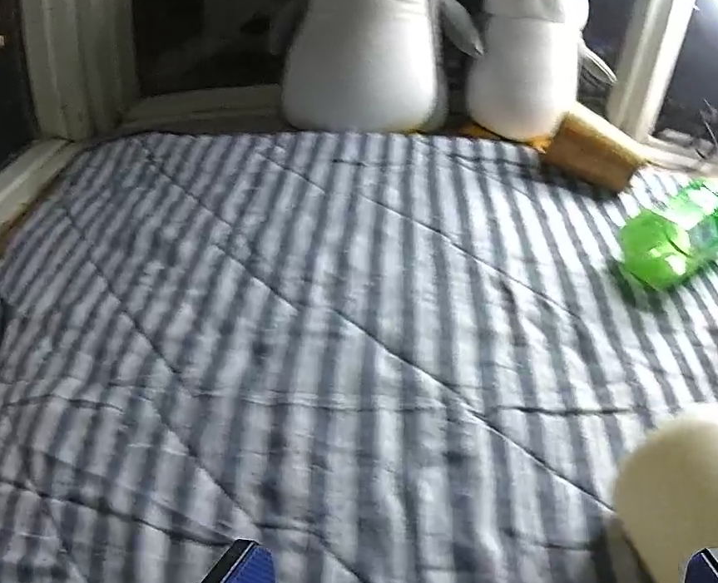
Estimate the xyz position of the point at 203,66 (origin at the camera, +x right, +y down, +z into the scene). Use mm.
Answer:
(-230, -319, 653)

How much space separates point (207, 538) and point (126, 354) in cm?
13.8

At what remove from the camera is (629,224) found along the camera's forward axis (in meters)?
0.337

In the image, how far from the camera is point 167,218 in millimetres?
411

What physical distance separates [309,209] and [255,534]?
0.879ft

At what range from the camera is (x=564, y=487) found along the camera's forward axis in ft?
0.707

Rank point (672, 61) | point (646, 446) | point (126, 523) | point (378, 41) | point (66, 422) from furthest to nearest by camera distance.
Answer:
point (672, 61)
point (378, 41)
point (66, 422)
point (126, 523)
point (646, 446)

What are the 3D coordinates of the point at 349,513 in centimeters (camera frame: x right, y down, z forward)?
(-0.7, 9.7, 21.2)

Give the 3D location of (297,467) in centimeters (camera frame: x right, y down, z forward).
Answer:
(-3.1, 8.1, 23.0)

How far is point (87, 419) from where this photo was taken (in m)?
0.256

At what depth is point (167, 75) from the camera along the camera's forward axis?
66.2 cm

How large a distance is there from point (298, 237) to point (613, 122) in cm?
46.7

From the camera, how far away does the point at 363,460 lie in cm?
23.3

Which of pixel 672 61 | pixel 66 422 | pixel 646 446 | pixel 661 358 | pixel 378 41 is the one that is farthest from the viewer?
pixel 672 61

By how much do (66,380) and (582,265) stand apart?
0.363 m

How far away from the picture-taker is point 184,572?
190 mm

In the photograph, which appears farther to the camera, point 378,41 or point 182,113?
point 182,113

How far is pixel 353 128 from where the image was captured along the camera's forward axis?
1.699ft

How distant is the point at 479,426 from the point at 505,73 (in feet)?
1.325

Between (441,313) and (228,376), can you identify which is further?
(441,313)

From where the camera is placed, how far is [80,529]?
0.206 m

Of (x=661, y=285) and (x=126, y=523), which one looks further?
(x=661, y=285)

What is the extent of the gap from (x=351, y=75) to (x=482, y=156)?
157mm
